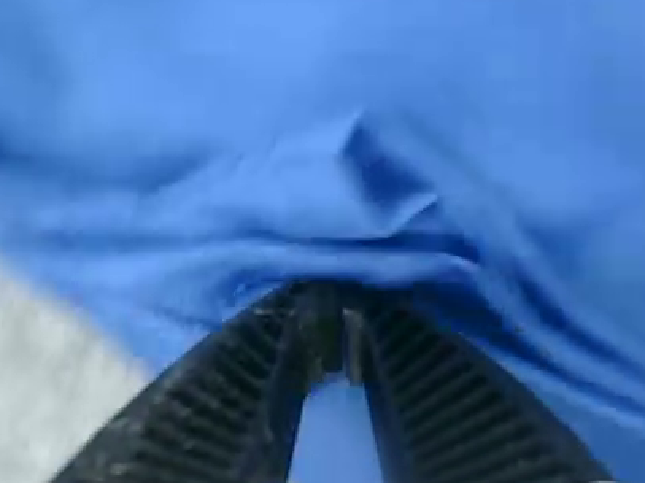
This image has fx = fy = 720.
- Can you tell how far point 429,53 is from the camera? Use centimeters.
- roughly 11.4 cm
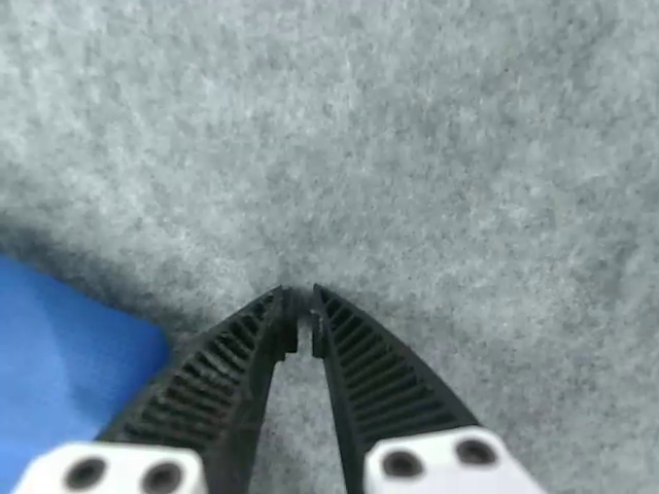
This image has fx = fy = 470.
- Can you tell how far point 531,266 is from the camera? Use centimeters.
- roughly 11.9 cm
